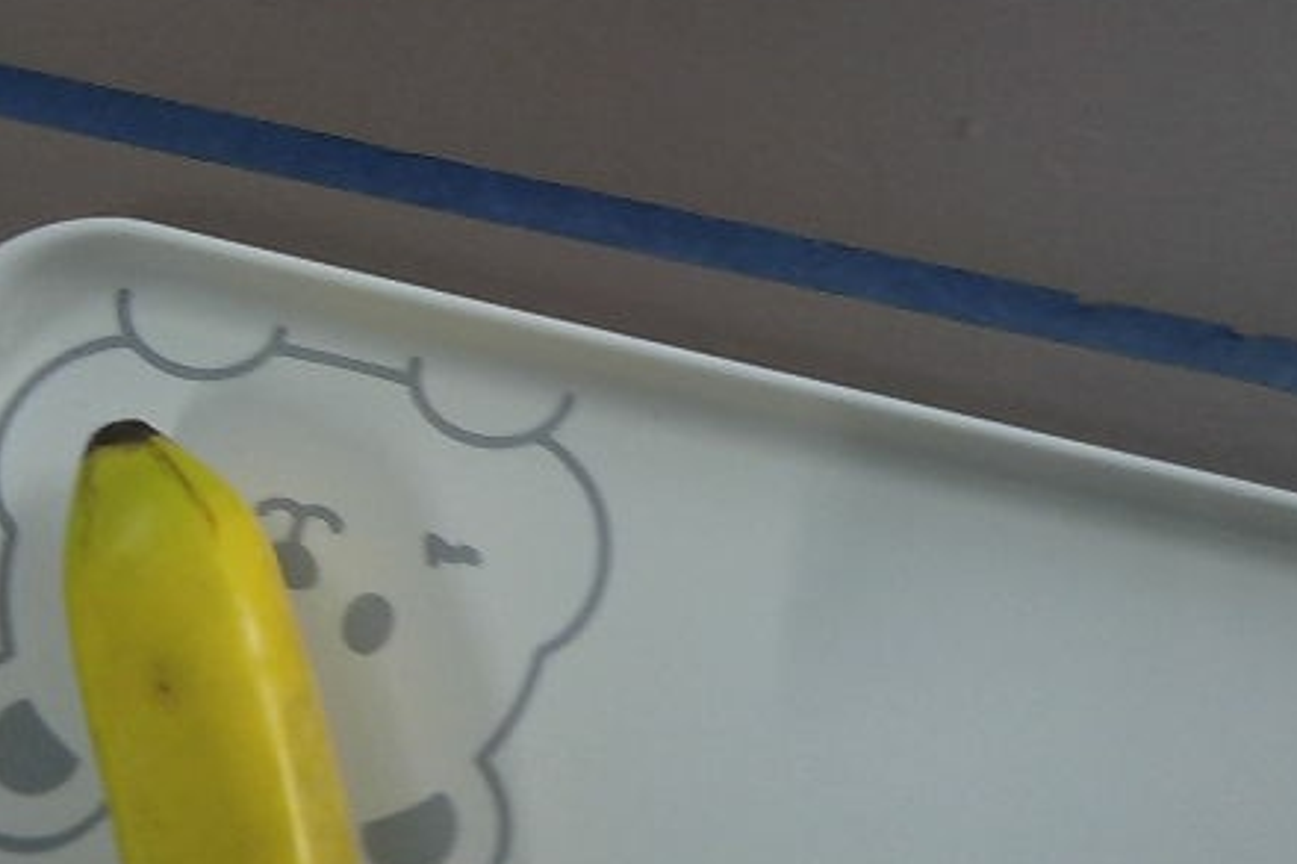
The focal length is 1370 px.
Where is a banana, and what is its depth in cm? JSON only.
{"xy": [222, 785], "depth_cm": 20.9}
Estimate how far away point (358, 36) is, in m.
0.263
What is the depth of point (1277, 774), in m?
0.250
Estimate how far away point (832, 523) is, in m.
0.252
